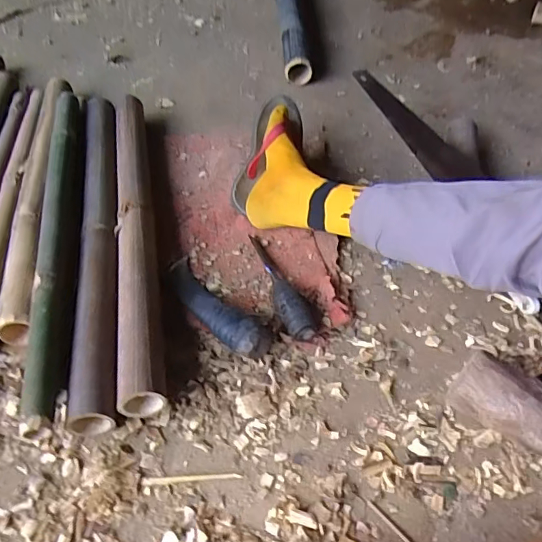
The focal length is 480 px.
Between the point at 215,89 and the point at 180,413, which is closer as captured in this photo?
the point at 180,413

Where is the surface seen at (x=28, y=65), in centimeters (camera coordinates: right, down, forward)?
(-57.5, -48.7, 114.7)

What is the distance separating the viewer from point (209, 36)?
50.21 inches

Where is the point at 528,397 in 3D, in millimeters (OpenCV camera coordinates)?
(251, 123, 472)

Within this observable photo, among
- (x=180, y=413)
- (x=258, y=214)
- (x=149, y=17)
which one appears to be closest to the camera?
(x=180, y=413)

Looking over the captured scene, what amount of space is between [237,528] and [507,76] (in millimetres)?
1001

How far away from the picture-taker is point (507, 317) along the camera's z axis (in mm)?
613

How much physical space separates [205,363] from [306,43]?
83.1cm

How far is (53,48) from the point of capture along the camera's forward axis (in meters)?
1.198

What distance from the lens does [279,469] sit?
0.496 metres

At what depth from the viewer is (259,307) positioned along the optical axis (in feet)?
2.051

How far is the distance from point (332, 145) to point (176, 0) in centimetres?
92.9

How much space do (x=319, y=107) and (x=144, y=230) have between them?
504mm

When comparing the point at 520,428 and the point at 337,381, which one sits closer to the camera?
the point at 520,428

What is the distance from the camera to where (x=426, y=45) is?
1150 millimetres

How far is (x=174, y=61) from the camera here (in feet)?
3.746

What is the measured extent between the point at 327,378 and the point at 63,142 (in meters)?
0.555

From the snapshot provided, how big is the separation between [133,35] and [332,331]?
101.1 cm

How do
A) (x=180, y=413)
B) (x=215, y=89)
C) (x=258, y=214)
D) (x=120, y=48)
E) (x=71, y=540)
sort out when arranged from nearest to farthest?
(x=71, y=540) → (x=180, y=413) → (x=258, y=214) → (x=215, y=89) → (x=120, y=48)

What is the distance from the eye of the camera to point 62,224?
633 mm

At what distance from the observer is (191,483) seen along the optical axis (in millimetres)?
486

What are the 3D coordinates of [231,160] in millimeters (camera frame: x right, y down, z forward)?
(-68, -192, 839)
